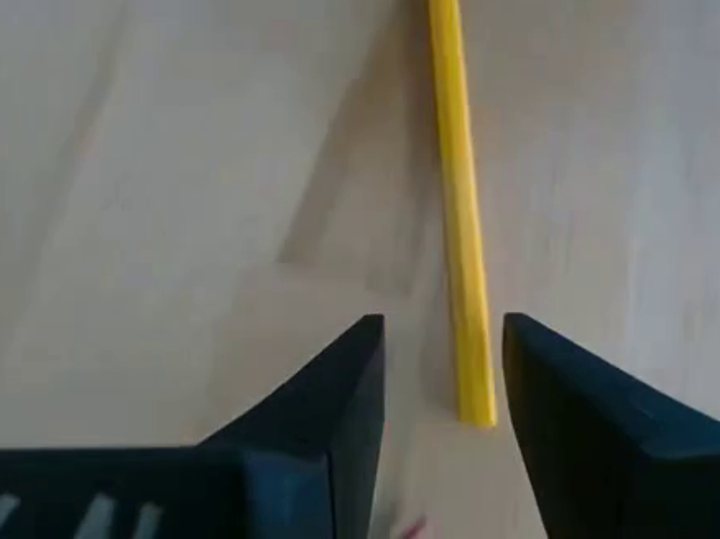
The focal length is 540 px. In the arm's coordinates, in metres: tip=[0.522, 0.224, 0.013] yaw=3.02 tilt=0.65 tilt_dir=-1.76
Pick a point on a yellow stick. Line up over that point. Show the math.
Yellow stick: at (475, 382)
Spot straight below the gripper: (447, 337)
Error right in the picture ≈ 0.005 m
Error up in the picture ≈ -0.009 m
Picture right, in the arm's axes = (cos(yaw), sin(yaw)) = (cos(3.02), sin(3.02)) = (-0.993, 0.121)
Picture up, in the arm's axes = (-sin(yaw), cos(yaw)) = (-0.121, -0.993)
Move = error right × picture right + error up × picture up = 0.005 × (-0.993, 0.121) + (-0.009) × (-0.121, -0.993) = (-0.004, 0.010) m
Goal = tip + move = (0.522, 0.224) + (-0.004, 0.010) = (0.518, 0.234) m
Length of the move = √((-0.004)² + 0.010²) = 0.011 m
Lined up to begin with (within 0.02 m)? 0.011 < 0.02, so yes
